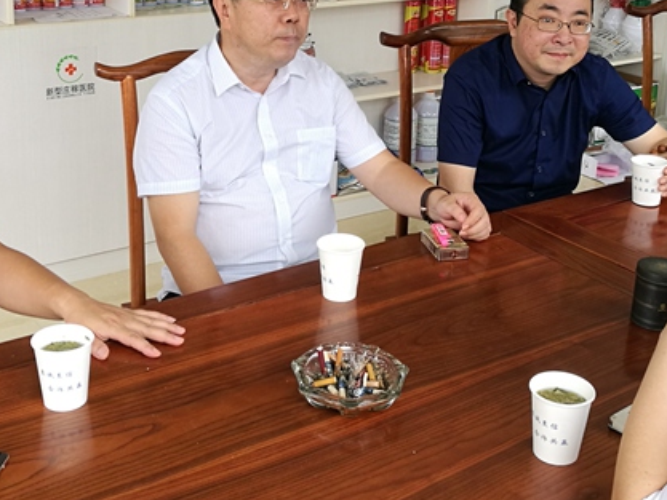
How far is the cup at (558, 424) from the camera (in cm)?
118.4
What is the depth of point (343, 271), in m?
1.53
